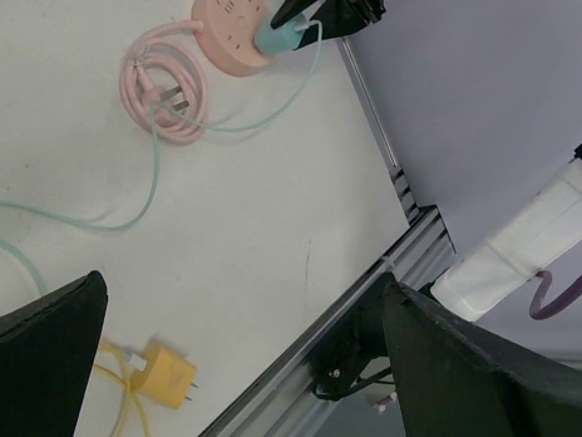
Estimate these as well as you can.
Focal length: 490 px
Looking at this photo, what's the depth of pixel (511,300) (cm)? 82.0 centimetres.
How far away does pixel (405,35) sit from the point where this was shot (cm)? Roughly 73.2 centimetres from the viewpoint.
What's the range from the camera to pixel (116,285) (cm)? 41.8 centimetres or so.
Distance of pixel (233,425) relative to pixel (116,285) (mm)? I'd say 185 millimetres.
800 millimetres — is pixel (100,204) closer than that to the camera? yep
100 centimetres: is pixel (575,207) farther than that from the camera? nope
